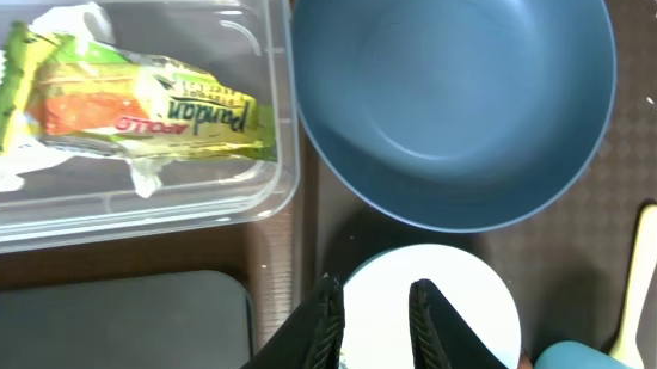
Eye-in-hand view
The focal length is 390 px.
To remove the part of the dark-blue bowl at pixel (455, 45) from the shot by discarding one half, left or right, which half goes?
Right.

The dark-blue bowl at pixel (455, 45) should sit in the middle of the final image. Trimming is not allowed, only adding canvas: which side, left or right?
Right.

